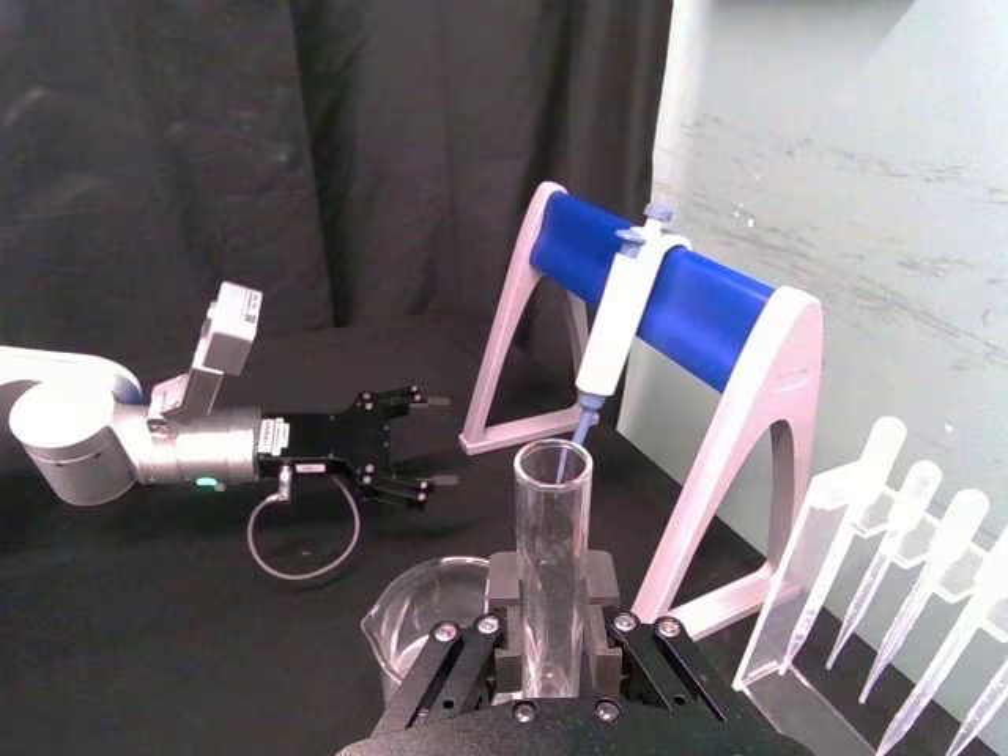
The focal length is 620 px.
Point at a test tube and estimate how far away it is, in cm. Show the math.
Location: (550, 552)
Opposite edges: (517, 568), (585, 568)
Span in pixels = 585 - 517 = 68 px
True span ≈ 1.5 cm
Depth = focal length · true span / span in pixels = 620 · 1.5 / 68 = 13.7 cm
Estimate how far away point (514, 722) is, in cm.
9.9
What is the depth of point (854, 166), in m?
0.685
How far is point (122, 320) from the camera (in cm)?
76.7
